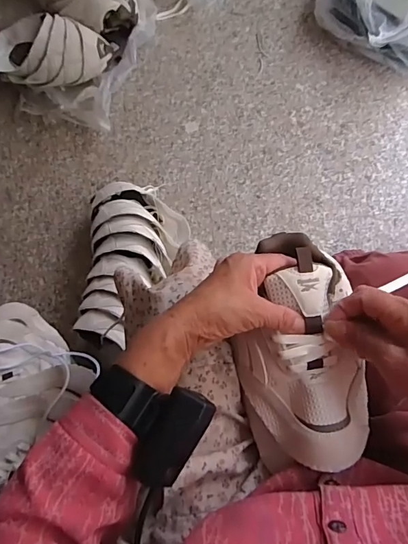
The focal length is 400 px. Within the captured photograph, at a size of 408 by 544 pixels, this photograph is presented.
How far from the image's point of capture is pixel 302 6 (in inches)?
39.95

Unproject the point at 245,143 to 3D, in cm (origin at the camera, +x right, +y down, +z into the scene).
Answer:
(10.0, -30.2, 93.4)

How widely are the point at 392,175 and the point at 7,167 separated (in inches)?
35.28

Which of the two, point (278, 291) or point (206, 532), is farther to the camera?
point (278, 291)

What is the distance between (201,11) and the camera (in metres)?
1.048

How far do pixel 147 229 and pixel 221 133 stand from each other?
32.9cm

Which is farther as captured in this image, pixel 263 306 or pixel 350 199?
pixel 350 199

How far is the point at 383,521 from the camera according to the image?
284mm

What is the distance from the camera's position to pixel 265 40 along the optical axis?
1005mm

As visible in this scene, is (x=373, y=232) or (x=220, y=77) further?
(x=220, y=77)

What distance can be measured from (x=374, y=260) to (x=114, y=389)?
0.307 metres

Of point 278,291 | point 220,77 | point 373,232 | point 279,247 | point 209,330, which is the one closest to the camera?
point 209,330

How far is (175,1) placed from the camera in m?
1.066

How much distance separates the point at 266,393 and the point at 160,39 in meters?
0.993

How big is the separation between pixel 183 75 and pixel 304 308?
0.832 m

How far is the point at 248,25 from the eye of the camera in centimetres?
102.4

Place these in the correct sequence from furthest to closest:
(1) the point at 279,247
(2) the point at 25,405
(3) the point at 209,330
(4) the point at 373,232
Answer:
(4) the point at 373,232, (2) the point at 25,405, (1) the point at 279,247, (3) the point at 209,330

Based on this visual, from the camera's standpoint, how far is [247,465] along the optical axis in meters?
0.401

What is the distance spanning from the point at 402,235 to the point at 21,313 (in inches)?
29.68

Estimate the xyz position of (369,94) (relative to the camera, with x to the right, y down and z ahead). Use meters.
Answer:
(0.398, -0.427, 0.933)

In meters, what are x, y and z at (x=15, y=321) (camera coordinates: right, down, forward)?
(-0.302, 0.079, 0.672)

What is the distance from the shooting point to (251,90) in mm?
970

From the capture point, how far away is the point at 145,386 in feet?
1.036
